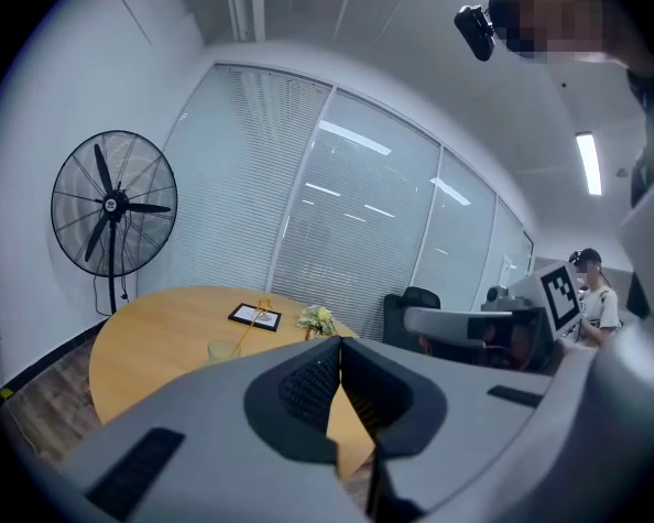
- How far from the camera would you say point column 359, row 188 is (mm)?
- 1119 mm
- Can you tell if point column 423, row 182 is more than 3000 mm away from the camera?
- No
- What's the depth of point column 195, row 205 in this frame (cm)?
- 94.2 cm
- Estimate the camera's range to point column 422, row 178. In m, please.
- 1.183 m
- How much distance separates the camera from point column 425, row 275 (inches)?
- 51.3 in
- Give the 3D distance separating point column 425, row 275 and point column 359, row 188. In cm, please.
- 92.2 cm
